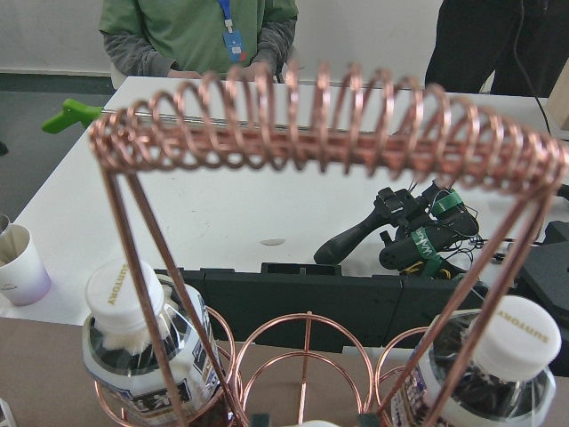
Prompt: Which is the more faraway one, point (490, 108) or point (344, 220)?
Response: point (490, 108)

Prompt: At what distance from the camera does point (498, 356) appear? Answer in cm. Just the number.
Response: 16.2

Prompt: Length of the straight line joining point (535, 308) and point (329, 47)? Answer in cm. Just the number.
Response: 216.8

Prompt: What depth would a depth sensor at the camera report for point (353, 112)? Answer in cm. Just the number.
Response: 7.6

